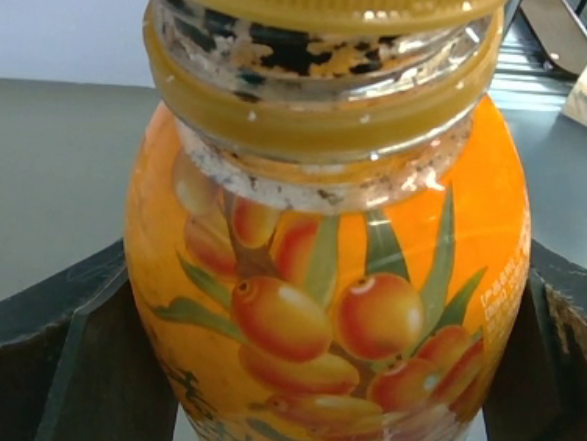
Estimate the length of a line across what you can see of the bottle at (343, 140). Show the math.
Physical size: about 5.2 cm
Edges: (145, 139), (511, 141)
Apparent size = sqrt((511 - 145)^2 + (141 - 139)^2) = 366 px
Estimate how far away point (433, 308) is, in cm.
7.6
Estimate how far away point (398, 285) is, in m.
0.073
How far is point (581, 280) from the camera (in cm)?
9.2
